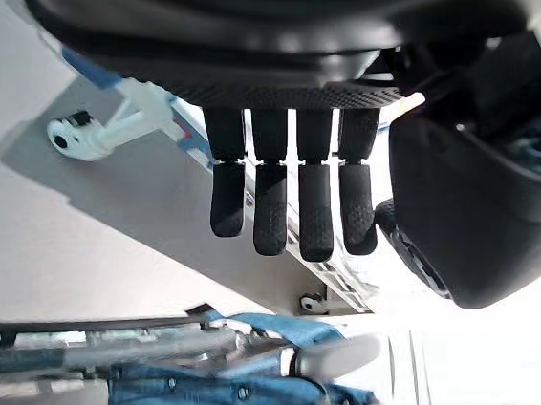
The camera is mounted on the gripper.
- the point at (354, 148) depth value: 13.5 centimetres.
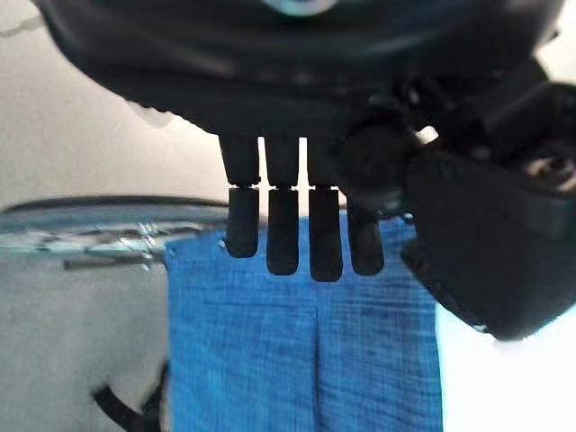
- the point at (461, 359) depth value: 17.2 centimetres.
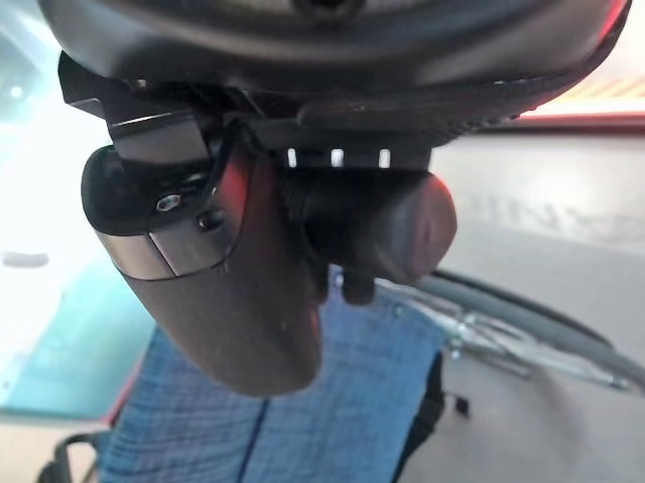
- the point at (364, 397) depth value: 29.4 centimetres.
